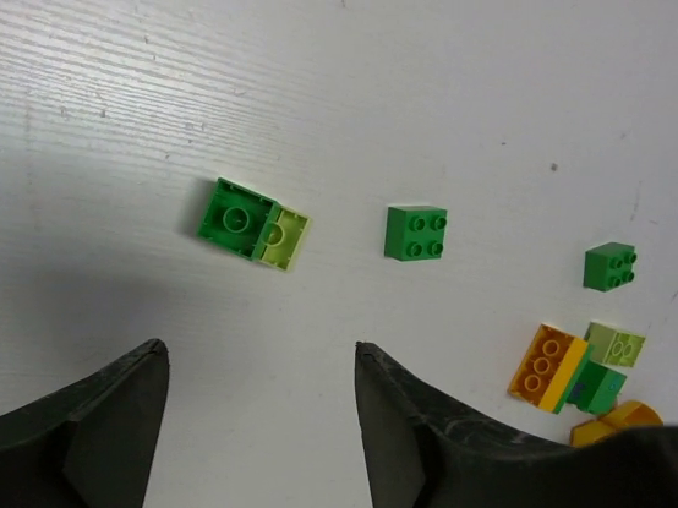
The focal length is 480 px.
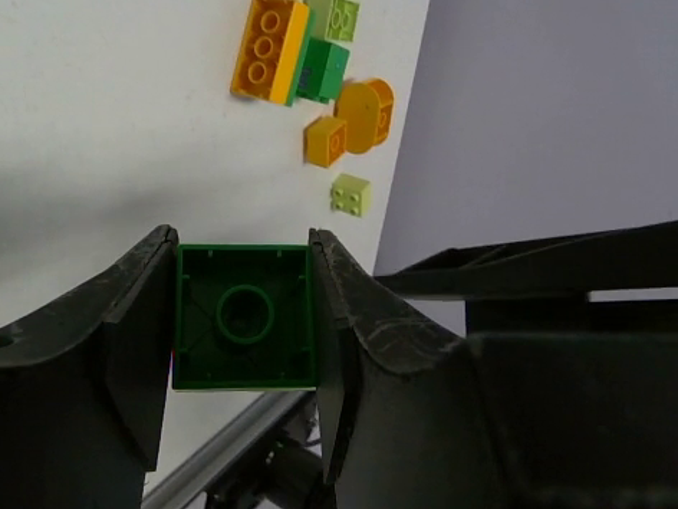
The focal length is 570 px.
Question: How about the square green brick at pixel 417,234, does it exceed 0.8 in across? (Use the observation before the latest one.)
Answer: Yep

